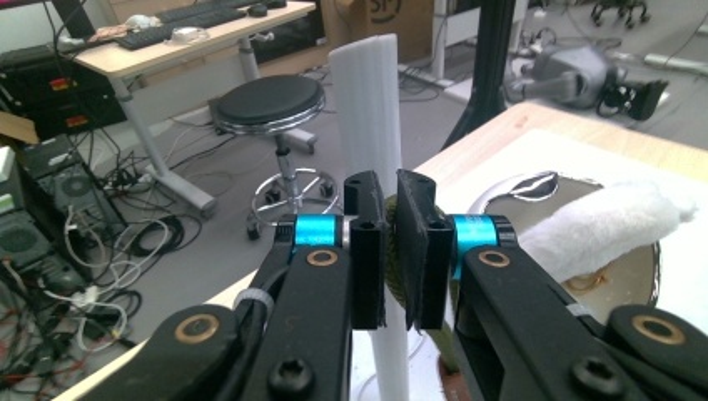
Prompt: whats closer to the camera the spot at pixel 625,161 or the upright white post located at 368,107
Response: Closer: the upright white post located at 368,107

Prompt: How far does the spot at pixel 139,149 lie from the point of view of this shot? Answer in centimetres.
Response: About 191.9 cm from the camera.

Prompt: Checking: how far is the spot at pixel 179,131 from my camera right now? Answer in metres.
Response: Around 2.060 m.

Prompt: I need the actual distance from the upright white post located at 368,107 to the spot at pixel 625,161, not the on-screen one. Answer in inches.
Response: roughly 19.3 in

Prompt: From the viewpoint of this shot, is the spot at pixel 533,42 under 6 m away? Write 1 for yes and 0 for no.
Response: 1

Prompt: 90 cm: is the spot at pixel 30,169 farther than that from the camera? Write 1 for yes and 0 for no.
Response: 1

